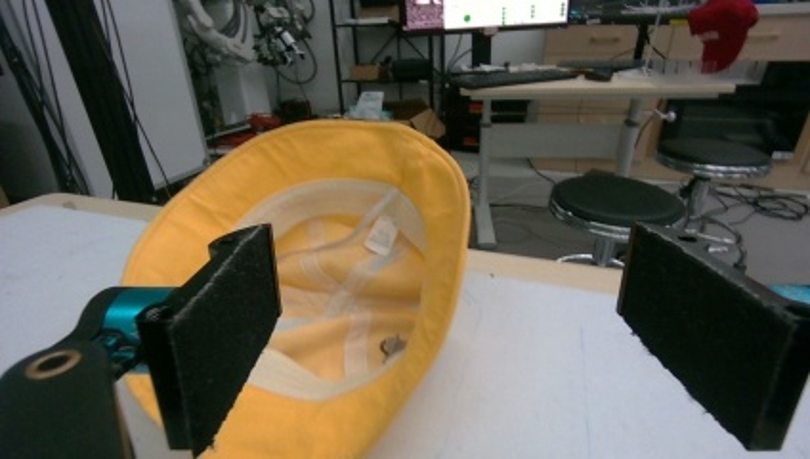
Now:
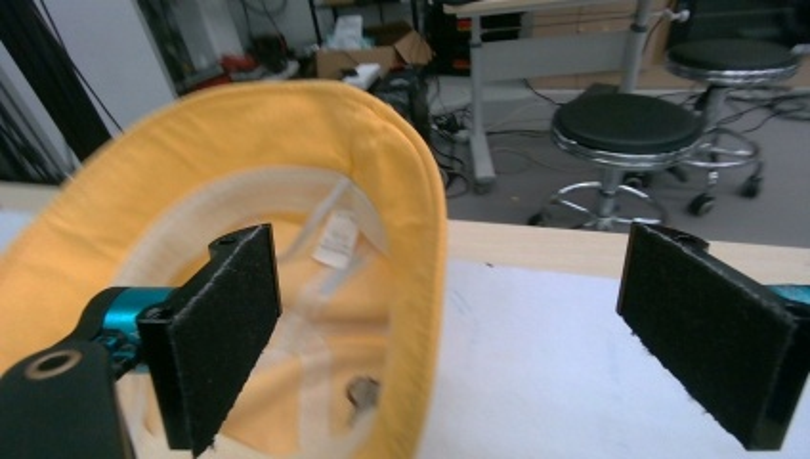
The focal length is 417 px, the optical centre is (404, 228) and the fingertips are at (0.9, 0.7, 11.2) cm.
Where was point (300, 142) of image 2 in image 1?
[365, 162]
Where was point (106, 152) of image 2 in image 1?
[229, 155]
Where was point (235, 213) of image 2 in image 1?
[306, 212]
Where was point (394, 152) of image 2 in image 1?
[435, 169]
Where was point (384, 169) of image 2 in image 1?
[427, 180]
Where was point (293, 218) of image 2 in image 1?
[346, 220]
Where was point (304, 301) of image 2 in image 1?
[356, 275]
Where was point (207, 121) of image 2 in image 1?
[300, 143]
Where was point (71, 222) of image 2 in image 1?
[203, 199]
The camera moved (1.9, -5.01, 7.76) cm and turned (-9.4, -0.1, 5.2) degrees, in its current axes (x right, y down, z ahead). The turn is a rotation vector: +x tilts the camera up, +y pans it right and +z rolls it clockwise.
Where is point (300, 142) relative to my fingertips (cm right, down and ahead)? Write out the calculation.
In image 1: (365, 162)
Lens distortion: small
Corrected for the turn = (365, 162) rotated by (9.4, 0.1, -5.2) degrees = (355, 93)
Parallax in x = 355 - 300 = 55 px
Pixels from centre = 355 - 404 = -49 px
Depth = (focal length × move right - pixels from centre × move ahead) / parallax = (417 × 1.9 - (-49) × 7.76) / 55 = (792.3 - (-380.24)) / 55 = 1172.54 / 55 = 21.3 cm
Right of the camera = (x - centre x) × depth / focal length = (300 - 404) × 21.3 / 417 = -5.3 cm
Down from the camera = (y - centre y) × depth / focal length = (142 - 228) × 21.3 / 417 = -4.4 cm
Offset = (right, down, depth) - fingertips = (-5.3, -4.4, 21.3) - (0.9, 0.7, 11.2) = (-6.2, -5.1, 10.1) cm
Would closing now pinch that exact spot? no
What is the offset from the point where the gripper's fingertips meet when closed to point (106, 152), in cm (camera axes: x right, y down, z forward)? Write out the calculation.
In image 1: (229, 155)
Lens distortion: small
Corrected for the turn = (229, 155) rotated by (9.4, 0.1, -5.2) degrees = (213, 99)
Parallax in x = 213 - 106 = 107 px
Pixels from centre = 213 - 404 = -191 px
Depth = (focal length × move right - pixels from centre × move ahead) / parallax = (417 × 1.9 - (-191) × 7.76) / 107 = (792.3 - (-1482.16)) / 107 = 2274.46 / 107 = 21.3 cm
Right of the camera ≈ -15.5 cm
Down from the camera ≈ -3.9 cm
Offset = (right, down, depth) - fingertips = (-15.5, -3.9, 21.3) - (0.9, 0.7, 11.2) = (-16.4, -4.6, 10.1) cm
Would closing now pinch that exact spot? no
